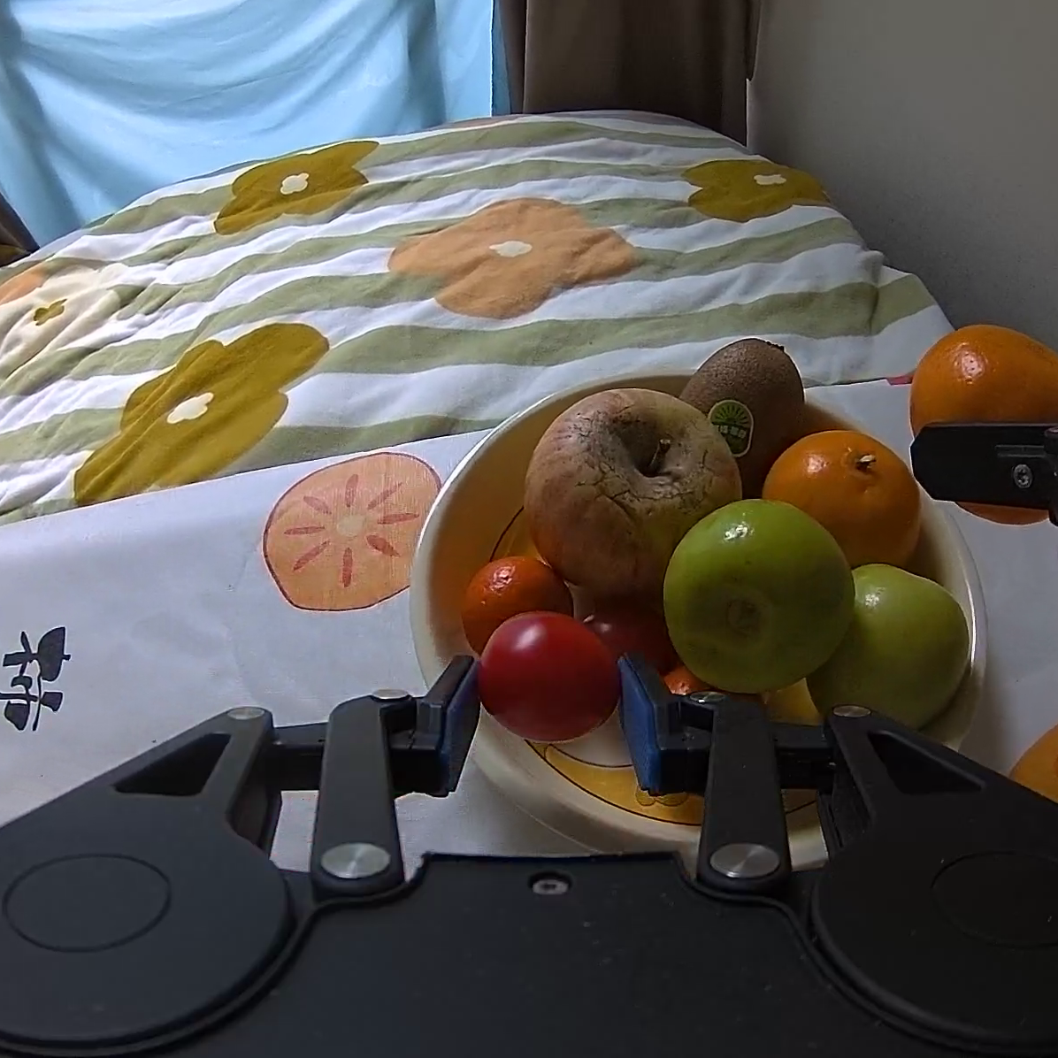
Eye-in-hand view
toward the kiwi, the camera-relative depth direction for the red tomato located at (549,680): farther
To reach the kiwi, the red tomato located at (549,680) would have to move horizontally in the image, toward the right.
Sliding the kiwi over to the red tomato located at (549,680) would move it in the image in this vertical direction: down.
